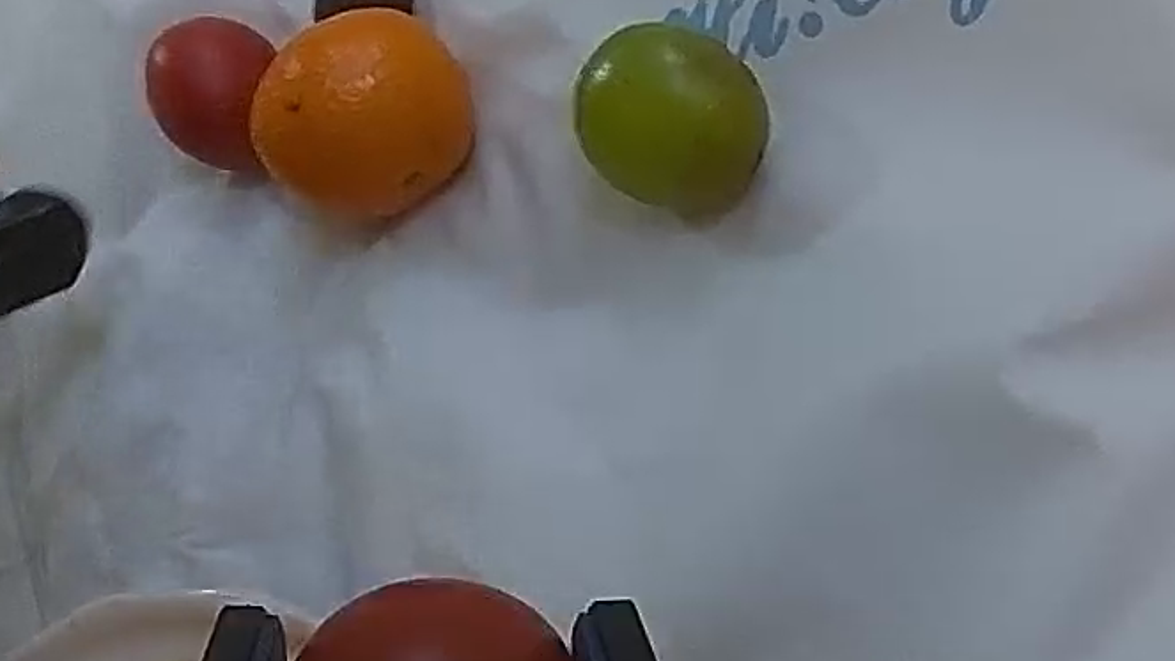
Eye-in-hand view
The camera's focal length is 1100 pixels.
the large orange at pixel (x=358, y=121) vs the green fruit at pixel (x=672, y=112) nearer camera ... green fruit
the green fruit at pixel (x=672, y=112)_width (m) ... 0.03
the large orange at pixel (x=358, y=121) physical width (m) ... 0.04
camera range to the red tomato at pixel (x=201, y=64) (m) ... 0.24
true distance the red tomato at pixel (x=201, y=64) to the large orange at pixel (x=358, y=121) (m) ... 0.05
